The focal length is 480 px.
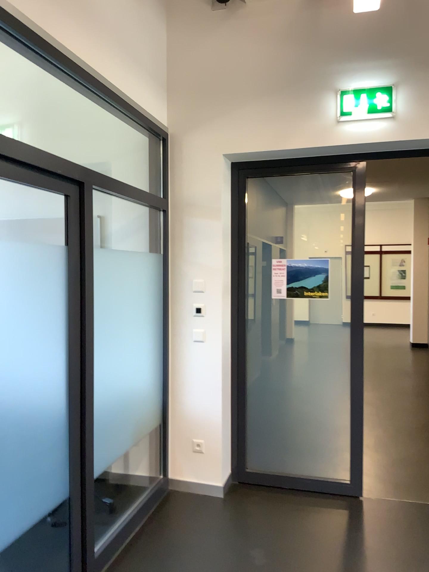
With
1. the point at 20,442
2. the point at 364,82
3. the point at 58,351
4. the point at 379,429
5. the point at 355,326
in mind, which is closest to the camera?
the point at 20,442

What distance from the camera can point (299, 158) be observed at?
10.8ft

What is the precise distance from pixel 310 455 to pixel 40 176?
277 centimetres

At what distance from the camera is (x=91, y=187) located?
2439 millimetres

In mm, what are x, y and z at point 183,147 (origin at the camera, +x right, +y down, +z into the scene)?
(-221, -960, 3465)

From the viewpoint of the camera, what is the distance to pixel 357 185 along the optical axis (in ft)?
11.1

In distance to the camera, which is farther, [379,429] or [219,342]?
[379,429]

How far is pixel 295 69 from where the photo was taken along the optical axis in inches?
127

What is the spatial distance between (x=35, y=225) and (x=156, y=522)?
7.77ft

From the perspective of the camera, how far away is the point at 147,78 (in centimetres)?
315

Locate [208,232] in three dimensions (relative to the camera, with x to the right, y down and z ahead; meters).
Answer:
(-0.04, -0.34, 3.44)

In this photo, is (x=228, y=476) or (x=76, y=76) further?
(x=228, y=476)

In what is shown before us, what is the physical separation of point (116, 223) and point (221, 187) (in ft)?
2.77

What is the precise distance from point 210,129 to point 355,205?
3.83 feet

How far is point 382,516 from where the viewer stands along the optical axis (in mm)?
3107

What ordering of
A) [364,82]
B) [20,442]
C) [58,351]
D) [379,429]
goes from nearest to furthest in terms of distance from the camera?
[20,442] → [58,351] → [364,82] → [379,429]

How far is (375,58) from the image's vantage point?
10.2ft

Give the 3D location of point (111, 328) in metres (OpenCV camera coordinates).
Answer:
(-0.59, 0.28, 2.75)

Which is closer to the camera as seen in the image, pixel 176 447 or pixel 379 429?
pixel 176 447

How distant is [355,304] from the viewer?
3.38 meters

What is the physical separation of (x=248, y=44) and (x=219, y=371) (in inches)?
90.8

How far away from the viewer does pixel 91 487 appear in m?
2.50

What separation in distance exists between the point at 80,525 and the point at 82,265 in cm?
130
